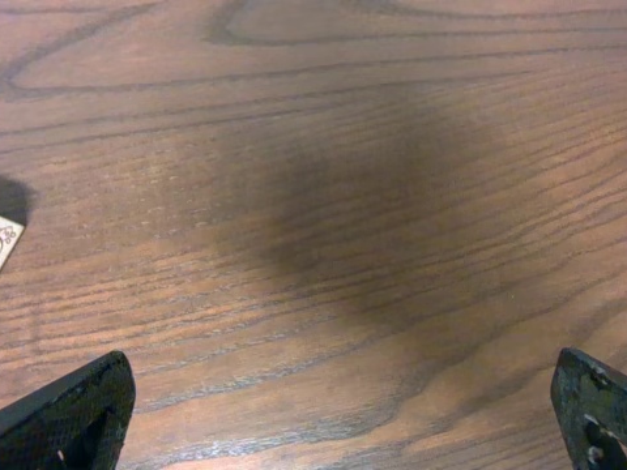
From this vantage point, how far off is the spot at (115, 231)?
A. 0.234 m B. 0.131 m C. 0.073 m
A
Which lies at the greater depth: the spot at (320, 398) or the spot at (111, 142)?
A. the spot at (320, 398) B. the spot at (111, 142)
B
depth of the spot at (280, 34)
A. 0.269 m B. 0.133 m
A
